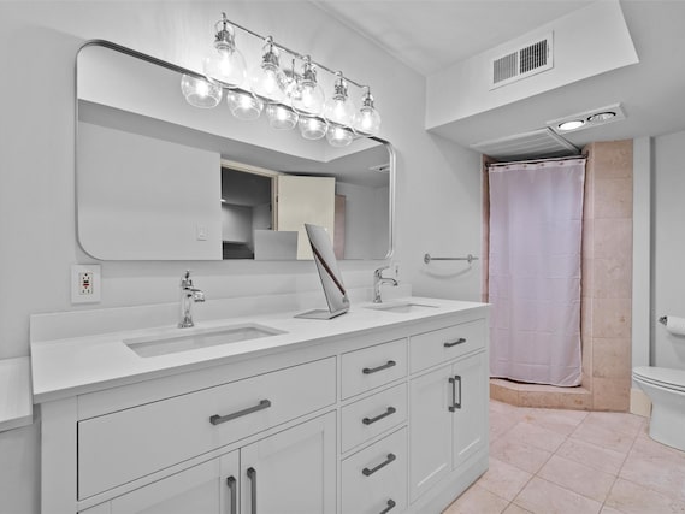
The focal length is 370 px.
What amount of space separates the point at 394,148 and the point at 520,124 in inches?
34.9

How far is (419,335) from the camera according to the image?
5.16 ft

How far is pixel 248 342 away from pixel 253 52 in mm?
1302

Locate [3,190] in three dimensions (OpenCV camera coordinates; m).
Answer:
(-1.00, -0.19, 1.13)

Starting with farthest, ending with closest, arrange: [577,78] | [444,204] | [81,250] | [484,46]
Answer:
1. [444,204]
2. [484,46]
3. [577,78]
4. [81,250]

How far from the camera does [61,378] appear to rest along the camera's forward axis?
812 millimetres

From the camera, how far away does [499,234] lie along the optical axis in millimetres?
3162

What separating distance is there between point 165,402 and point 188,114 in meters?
1.12

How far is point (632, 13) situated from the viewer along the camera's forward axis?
4.66 ft

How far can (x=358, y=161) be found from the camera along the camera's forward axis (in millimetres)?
2164

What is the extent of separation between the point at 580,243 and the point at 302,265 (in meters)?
2.30

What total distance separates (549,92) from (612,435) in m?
2.18

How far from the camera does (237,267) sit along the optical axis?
163 cm

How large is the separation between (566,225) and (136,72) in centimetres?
295

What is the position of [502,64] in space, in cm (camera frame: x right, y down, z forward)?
(93, -111, 214)

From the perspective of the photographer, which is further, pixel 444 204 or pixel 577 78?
pixel 444 204

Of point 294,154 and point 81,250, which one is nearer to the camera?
point 81,250

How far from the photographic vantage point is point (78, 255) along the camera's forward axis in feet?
4.14

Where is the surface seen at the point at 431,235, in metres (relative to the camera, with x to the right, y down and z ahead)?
(0.63, -0.15, 2.61)

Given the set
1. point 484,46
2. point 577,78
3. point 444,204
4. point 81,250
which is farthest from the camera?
point 444,204

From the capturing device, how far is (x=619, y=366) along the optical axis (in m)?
2.73

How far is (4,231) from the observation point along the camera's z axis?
113 centimetres
